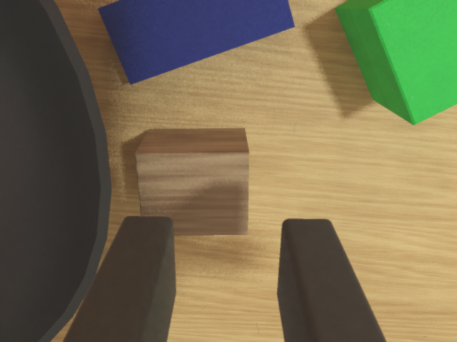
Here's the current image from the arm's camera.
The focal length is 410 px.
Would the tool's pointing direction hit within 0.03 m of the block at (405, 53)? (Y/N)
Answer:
N
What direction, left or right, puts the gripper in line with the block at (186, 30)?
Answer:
left
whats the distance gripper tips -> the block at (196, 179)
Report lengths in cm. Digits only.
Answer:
4.4
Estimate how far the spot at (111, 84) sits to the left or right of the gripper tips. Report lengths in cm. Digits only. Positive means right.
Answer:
-4.1
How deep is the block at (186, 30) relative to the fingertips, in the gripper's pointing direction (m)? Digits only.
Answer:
0.057
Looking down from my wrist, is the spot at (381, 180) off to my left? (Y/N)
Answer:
N
